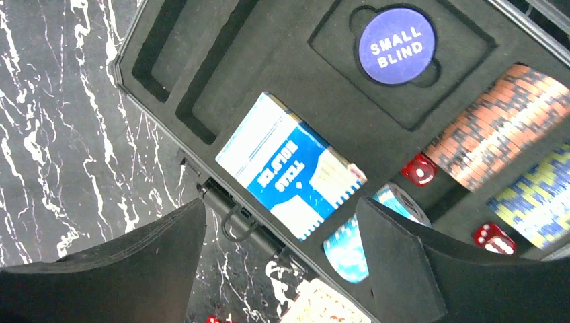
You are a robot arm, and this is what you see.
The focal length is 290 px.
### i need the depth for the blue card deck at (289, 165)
20.1 cm

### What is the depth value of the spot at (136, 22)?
22.3 cm

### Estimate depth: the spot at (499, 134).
15.7 cm

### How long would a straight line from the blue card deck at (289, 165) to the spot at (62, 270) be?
15.1 cm

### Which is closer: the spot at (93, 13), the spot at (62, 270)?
the spot at (62, 270)

